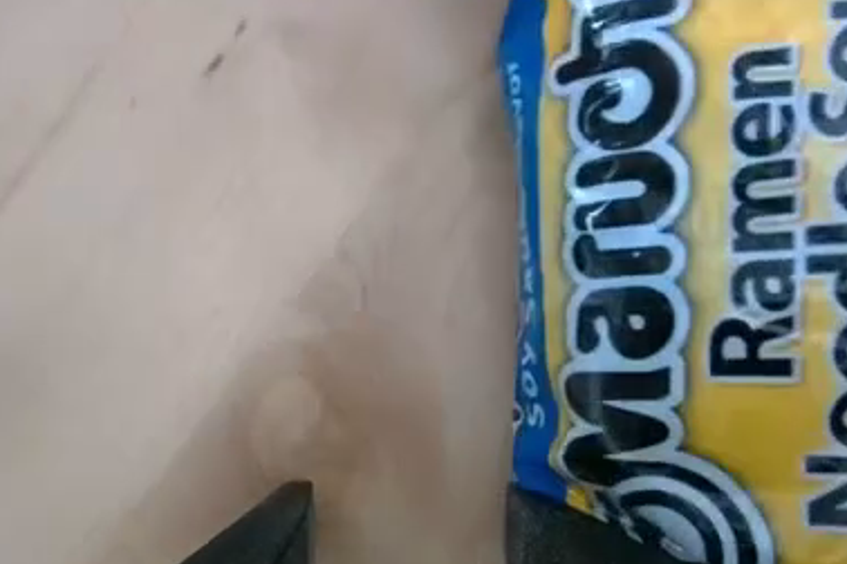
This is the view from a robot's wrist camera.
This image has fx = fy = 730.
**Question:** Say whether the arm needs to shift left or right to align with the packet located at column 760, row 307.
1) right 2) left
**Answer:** 1

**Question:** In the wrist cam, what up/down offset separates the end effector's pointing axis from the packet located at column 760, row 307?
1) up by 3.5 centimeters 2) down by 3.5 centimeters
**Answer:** 1

